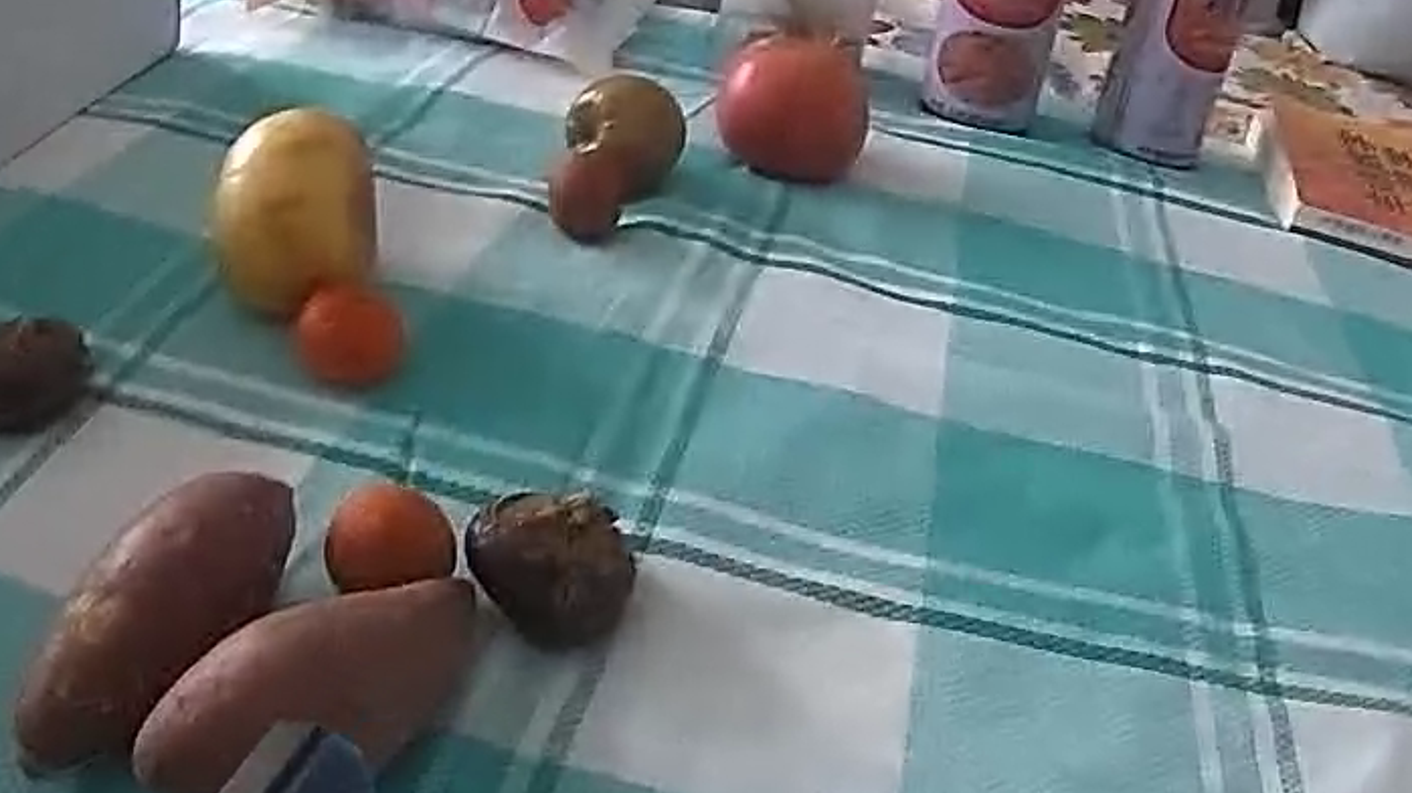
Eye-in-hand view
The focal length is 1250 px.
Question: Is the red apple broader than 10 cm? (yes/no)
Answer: No

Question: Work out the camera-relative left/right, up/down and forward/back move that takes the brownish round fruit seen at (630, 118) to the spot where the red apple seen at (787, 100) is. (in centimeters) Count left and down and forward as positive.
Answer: [-6, -2, +4]

